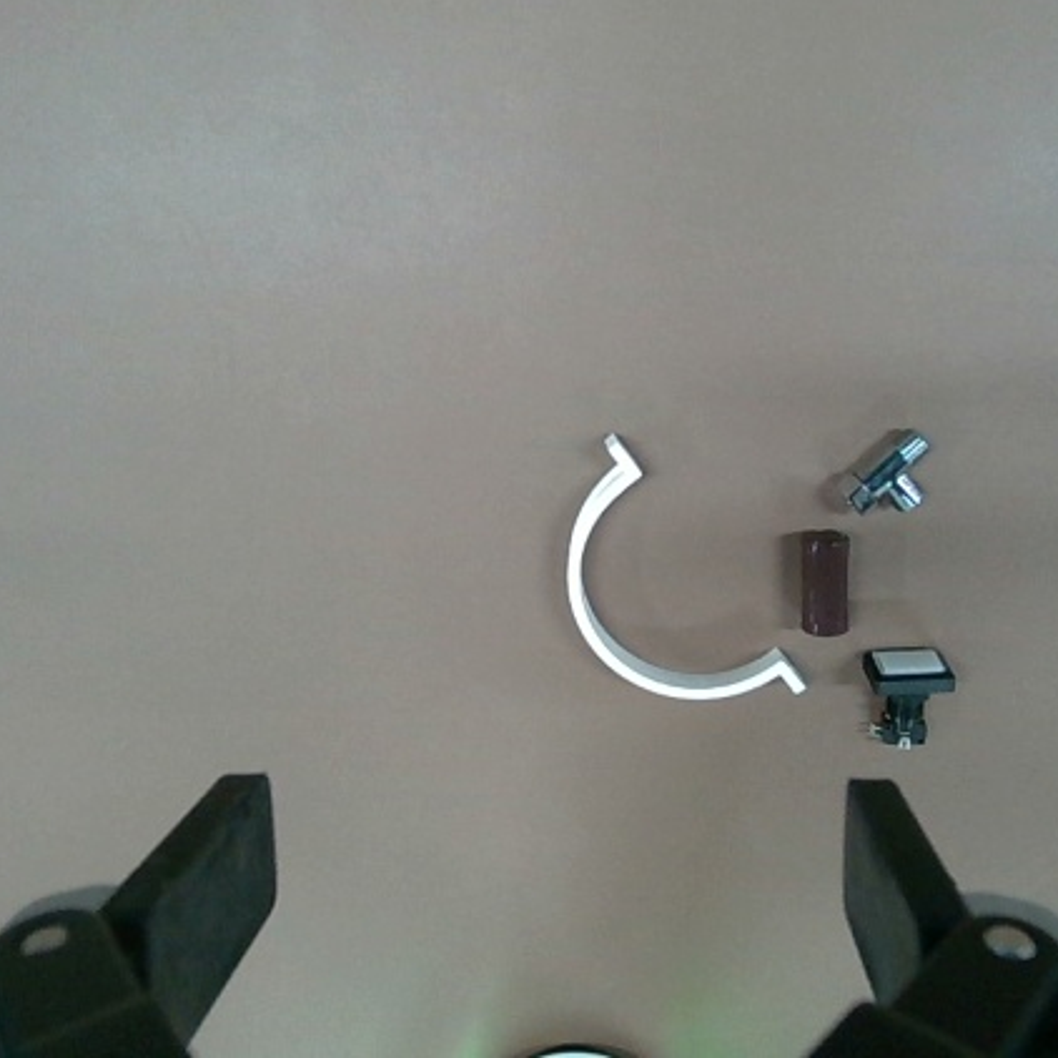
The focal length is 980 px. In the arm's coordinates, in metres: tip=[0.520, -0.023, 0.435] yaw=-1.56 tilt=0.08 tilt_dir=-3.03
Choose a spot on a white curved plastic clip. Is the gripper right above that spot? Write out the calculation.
White curved plastic clip: at (625, 470)
Spot straight below the gripper: (596, 448)
Gap right in the image ≈ 0.018 m
Gap up in the image ≈ -0.011 m
Image right, in the arm's axes = (cos(yaw), sin(yaw)) = (cos(-1.56), sin(-1.56)) = (0.011, -1.000)
Image up, in the arm's axes = (-sin(yaw), cos(yaw)) = (1.000, 0.011)
Move = gap right × image right + gap up × image up = 0.018 × (0.011, -1.000) + (-0.011) × (1.000, 0.011) = (-0.011, -0.018) m
New position = tip + move = (0.520, -0.023) + (-0.011, -0.018) = (0.509, -0.041) m
Length of the move = √((-0.011)² + (-0.018)²) = 0.021 m
Lined up (within 0.02 m)? 0.021 ≥ 0.02, so no
